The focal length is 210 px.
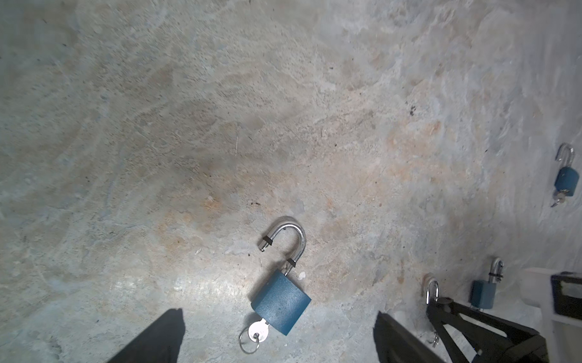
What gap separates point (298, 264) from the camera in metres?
0.209

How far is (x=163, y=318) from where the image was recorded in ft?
0.529

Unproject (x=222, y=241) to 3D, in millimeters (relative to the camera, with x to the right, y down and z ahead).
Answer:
(-60, 50, 180)

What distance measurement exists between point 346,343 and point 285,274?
12.0cm

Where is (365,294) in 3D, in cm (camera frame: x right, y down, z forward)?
(8.5, 12.3, 24.3)

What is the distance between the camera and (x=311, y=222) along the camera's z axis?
0.705 feet

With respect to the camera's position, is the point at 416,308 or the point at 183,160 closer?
the point at 183,160

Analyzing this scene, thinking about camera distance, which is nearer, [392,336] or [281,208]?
[392,336]

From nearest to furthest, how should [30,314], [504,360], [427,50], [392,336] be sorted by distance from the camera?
[392,336], [30,314], [504,360], [427,50]

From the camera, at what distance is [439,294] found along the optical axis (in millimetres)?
293

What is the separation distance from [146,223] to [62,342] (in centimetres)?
9.5

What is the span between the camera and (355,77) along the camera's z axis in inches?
9.21

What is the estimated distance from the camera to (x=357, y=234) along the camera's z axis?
23.7 centimetres

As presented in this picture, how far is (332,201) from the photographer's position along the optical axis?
224 mm

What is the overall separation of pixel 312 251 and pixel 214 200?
10.8cm

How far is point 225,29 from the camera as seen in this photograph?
18.2 centimetres

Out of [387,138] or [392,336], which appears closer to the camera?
[392,336]

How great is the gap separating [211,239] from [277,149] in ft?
0.310

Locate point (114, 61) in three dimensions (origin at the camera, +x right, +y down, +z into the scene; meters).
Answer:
(-0.126, -0.080, 0.152)

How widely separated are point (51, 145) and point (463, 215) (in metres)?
0.441

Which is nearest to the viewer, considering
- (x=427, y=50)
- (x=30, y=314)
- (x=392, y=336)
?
(x=392, y=336)

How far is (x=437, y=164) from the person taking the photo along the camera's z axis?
0.936ft

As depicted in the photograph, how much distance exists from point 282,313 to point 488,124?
36.7 centimetres
